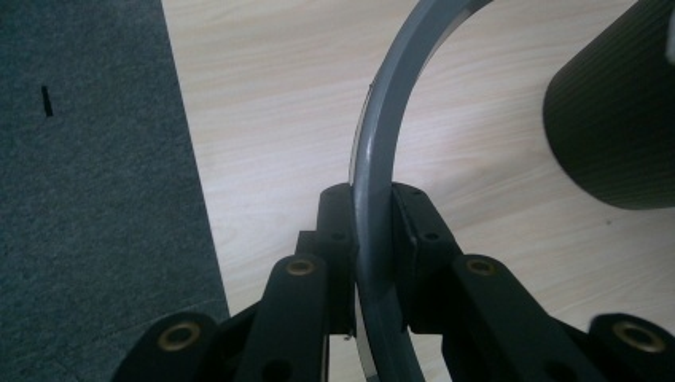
The surface at <27, 139> appears at a camera distance of 98.3 cm.
The z-distance from the camera to the surface at <118, 327> is 90.4 cm.
The surface at <333, 255> and the surface at <427, 231> sit about 2.2 cm from each other.
The surface at <195, 62> is at a depth of 36.5 cm.
Between the surface at <215, 301> and the surface at <333, 255>, the more distant from the lens is the surface at <215, 301>.
The camera's distance to the surface at <532, 59> comes out to 41.2 cm.
